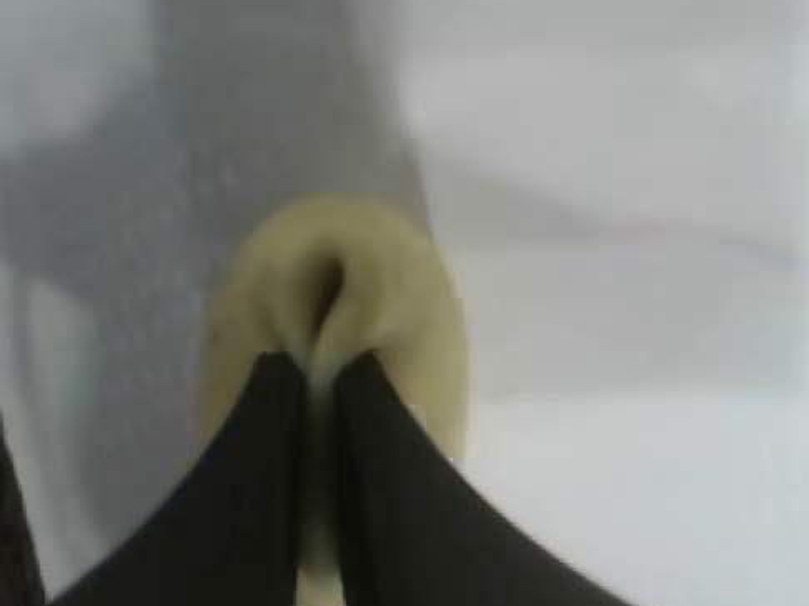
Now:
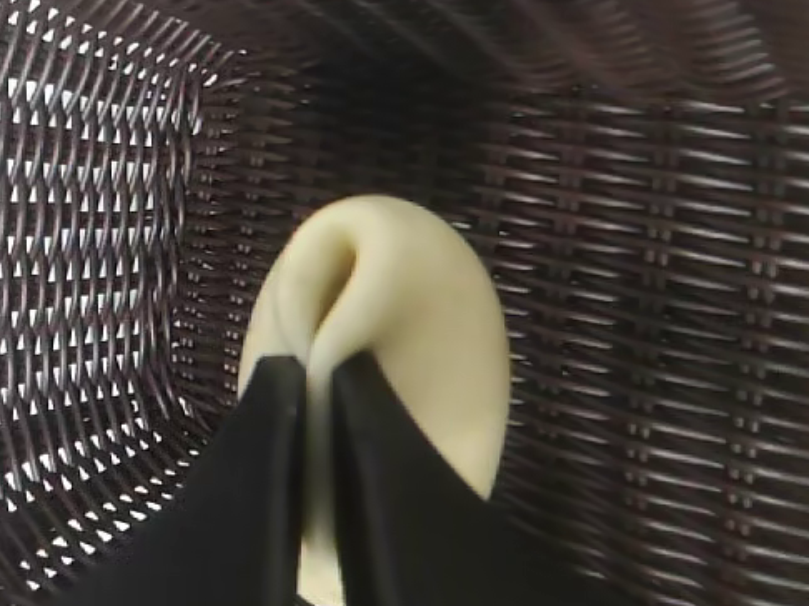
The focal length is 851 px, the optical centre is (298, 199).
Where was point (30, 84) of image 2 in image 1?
out of view
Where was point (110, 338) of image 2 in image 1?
out of view
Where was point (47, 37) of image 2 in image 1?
out of view
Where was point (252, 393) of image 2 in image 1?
on the gripper
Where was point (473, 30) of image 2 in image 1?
out of view
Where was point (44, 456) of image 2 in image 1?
out of view
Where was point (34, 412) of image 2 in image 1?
out of view
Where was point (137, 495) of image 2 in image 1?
out of view
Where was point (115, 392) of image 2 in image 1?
out of view
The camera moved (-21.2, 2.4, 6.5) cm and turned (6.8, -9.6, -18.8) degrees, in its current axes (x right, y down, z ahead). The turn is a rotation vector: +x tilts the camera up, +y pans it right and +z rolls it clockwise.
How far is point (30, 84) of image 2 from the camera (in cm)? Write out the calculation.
In image 1: out of view, so can't triangulate
Depth by eye ≈ 24.6 cm
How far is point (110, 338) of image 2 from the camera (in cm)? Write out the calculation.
In image 1: out of view, so can't triangulate
Depth by eye ≈ 27.7 cm
